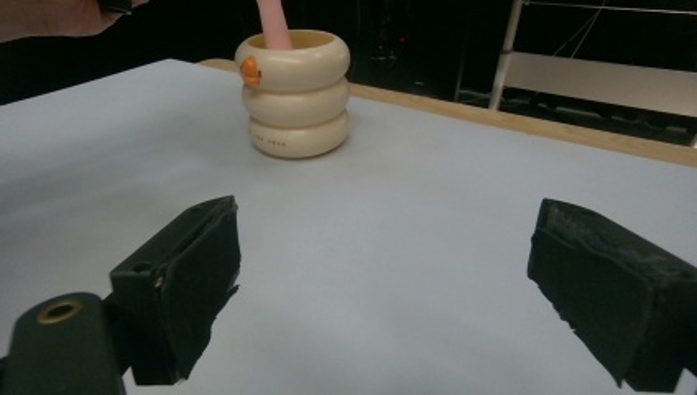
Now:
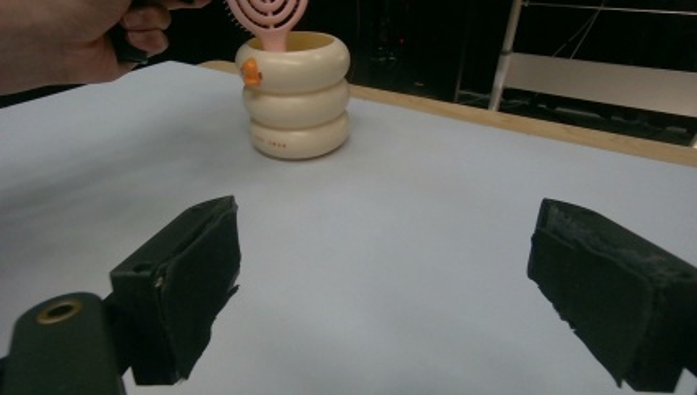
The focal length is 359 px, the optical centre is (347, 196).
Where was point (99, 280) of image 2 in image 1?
[98, 278]
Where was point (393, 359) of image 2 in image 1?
[393, 360]
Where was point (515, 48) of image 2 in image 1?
[515, 47]
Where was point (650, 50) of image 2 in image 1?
[650, 49]
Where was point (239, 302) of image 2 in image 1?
[238, 301]
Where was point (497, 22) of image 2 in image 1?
[497, 21]
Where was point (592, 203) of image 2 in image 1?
[593, 203]
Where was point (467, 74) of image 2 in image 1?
[467, 73]
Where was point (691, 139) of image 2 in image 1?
[691, 139]
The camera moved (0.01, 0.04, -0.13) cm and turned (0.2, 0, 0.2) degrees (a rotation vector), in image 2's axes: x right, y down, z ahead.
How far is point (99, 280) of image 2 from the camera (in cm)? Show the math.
Match in image 1: (98, 278)
Lens distortion: small
With the camera's turn undone = (98, 278) rotated by (-0.2, 0, -0.2) degrees = (98, 280)
Disparity in x = 98 - 99 = -1 px, too small to triangulate
Depth ~ 22.5 cm
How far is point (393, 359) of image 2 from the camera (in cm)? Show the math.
Match in image 1: (393, 360)
Lens distortion: small
With the camera's turn undone = (393, 360) rotated by (-0.2, 0, -0.2) degrees = (394, 361)
Disparity in y = 361 - 359 = 2 px, too small to triangulate
Depth ~ 18.1 cm
